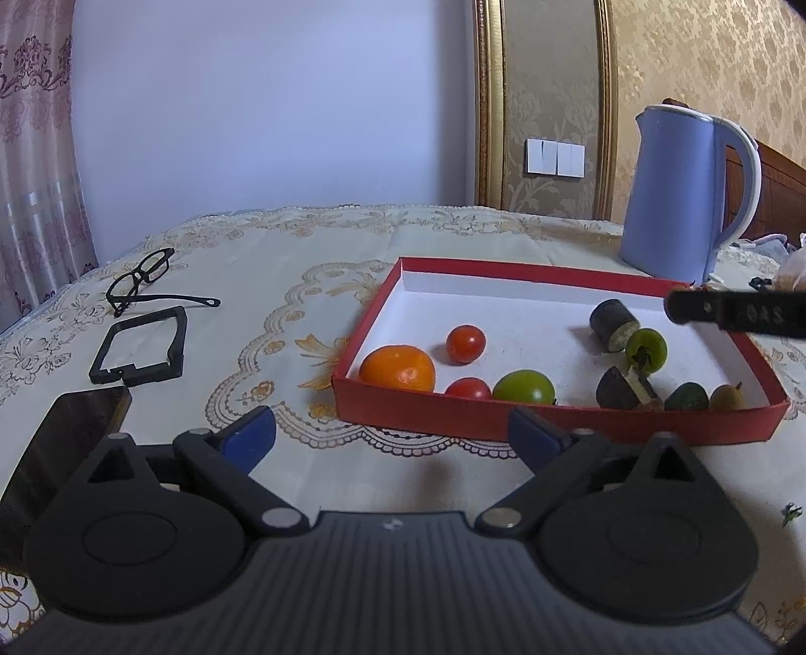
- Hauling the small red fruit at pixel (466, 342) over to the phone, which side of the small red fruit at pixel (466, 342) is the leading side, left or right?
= left
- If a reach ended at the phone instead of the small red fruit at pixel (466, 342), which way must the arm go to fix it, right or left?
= right
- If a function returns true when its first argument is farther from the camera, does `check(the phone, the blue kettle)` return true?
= no
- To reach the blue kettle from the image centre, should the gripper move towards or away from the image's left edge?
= away from
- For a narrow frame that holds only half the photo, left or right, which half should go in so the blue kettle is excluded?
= left
